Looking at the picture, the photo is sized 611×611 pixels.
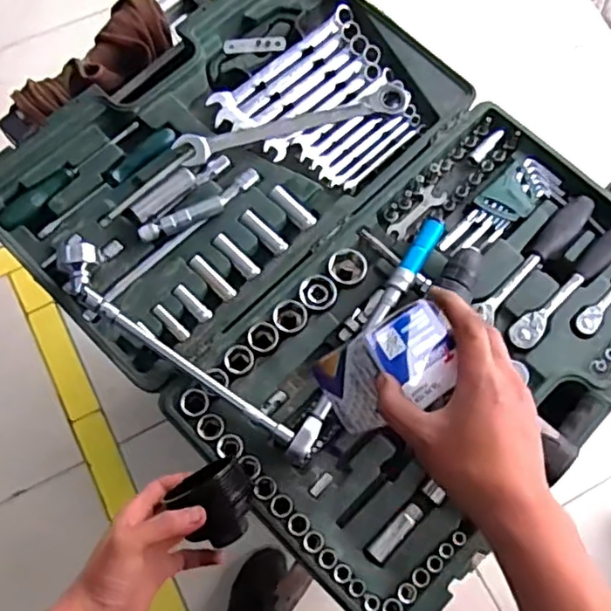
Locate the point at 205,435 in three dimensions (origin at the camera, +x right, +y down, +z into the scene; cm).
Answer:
(-10.2, 13.2, 63.4)

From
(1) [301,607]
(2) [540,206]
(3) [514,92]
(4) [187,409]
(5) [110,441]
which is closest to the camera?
(4) [187,409]

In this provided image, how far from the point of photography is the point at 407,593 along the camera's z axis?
0.589 metres

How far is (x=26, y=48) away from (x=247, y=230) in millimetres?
1442

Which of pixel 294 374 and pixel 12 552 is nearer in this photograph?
pixel 294 374

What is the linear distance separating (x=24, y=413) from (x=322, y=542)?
113.0cm

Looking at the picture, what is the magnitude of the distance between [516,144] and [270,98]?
1.002 ft

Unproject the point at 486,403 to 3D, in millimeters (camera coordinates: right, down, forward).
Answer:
(121, 66, 418)

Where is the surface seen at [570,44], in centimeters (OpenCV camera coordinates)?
(78.6, -77.3, 186.5)

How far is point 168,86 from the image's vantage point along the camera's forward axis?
2.585ft

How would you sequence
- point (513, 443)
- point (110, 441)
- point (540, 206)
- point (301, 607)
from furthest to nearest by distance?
point (110, 441) > point (301, 607) > point (540, 206) > point (513, 443)

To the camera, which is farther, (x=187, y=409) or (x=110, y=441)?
(x=110, y=441)

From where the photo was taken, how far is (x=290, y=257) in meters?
0.697

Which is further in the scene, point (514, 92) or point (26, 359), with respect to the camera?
point (514, 92)

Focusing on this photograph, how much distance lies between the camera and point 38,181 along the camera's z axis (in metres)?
0.740

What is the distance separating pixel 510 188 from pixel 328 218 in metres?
0.217

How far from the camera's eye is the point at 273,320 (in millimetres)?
671

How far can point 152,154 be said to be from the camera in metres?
0.751

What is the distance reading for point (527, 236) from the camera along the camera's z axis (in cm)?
72.2

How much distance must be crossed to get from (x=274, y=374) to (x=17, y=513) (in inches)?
41.81

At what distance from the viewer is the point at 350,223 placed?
0.711 m

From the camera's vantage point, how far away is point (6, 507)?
1.420 metres

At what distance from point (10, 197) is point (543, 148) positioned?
2.077 ft
